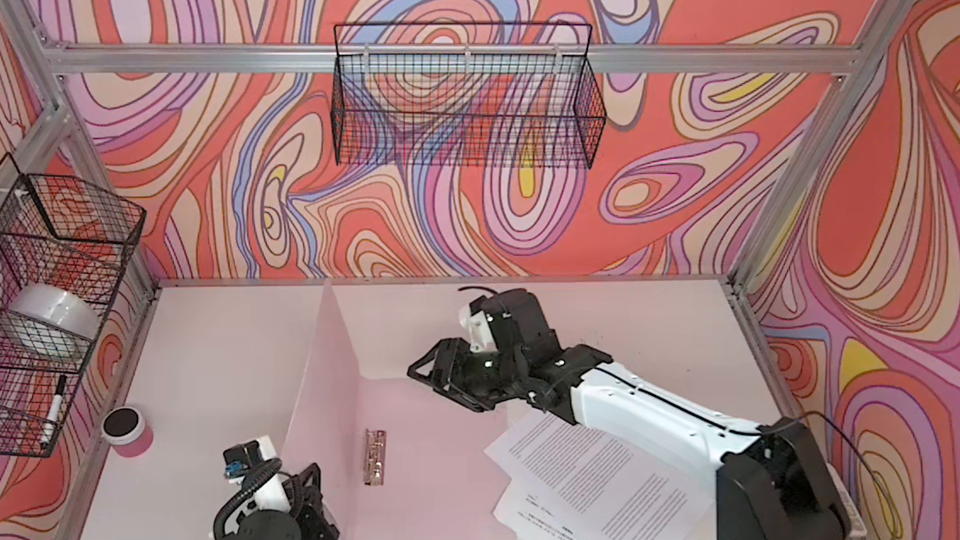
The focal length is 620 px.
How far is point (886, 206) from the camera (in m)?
0.89
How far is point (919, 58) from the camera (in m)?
0.84
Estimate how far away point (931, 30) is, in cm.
83.7
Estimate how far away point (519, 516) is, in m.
0.92
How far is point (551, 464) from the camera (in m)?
0.98
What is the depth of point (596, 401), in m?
0.62
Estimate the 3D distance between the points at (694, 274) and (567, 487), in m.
0.61
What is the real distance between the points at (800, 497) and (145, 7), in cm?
100.5
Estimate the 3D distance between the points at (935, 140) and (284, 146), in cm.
94.2
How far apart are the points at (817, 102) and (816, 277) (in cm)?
28.3
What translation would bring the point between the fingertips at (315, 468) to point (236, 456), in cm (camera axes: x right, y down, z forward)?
-6.1, -3.8, -12.5
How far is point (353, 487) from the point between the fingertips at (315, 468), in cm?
20.1
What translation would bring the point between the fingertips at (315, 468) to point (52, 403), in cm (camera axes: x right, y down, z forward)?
-31.0, -8.2, -2.6
